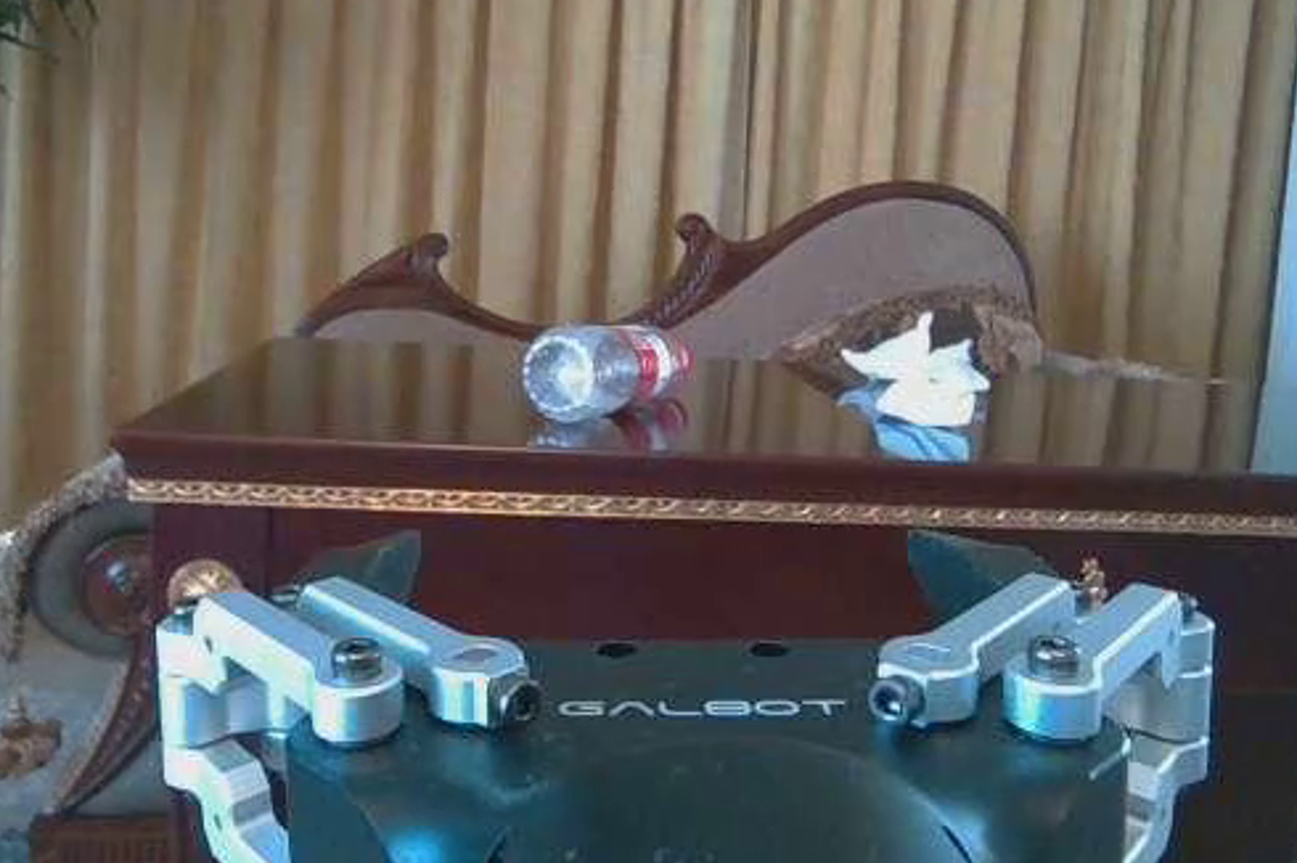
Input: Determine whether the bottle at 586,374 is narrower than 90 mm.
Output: yes
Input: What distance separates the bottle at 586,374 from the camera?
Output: 67.8 cm
